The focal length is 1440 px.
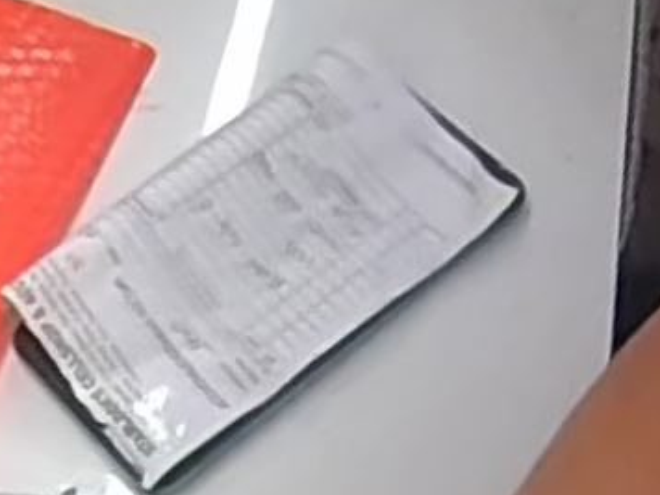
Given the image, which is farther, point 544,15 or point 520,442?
point 544,15

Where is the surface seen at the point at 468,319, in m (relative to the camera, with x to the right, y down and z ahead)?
(0.043, 0.022, 0.444)

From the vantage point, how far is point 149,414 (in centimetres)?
41.8

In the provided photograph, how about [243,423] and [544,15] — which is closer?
[243,423]

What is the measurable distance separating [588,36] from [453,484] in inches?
7.36

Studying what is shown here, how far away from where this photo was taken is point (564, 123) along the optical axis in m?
0.49

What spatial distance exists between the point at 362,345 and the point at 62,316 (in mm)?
90

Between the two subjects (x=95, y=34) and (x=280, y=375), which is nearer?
(x=280, y=375)

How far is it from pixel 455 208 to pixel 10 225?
0.463ft

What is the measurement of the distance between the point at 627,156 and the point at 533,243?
0.05 metres

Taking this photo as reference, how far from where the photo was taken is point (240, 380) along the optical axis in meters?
0.43

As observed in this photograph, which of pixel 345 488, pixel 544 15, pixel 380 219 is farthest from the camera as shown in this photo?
pixel 544 15

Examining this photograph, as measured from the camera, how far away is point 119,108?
48.6cm

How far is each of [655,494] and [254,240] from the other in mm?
164

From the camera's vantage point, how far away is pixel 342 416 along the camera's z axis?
422 mm

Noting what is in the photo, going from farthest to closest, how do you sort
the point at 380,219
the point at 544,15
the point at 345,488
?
the point at 544,15 → the point at 380,219 → the point at 345,488

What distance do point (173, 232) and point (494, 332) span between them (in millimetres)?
104

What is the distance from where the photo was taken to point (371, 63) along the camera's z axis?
0.48m

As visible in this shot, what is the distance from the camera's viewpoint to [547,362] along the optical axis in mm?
441

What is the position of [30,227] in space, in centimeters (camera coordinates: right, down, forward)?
(-9.4, -0.6, 45.1)

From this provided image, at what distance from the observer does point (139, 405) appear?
1.378 ft

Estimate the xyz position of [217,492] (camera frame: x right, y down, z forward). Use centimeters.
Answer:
(-3.2, 7.0, 41.0)

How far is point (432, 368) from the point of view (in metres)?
0.43
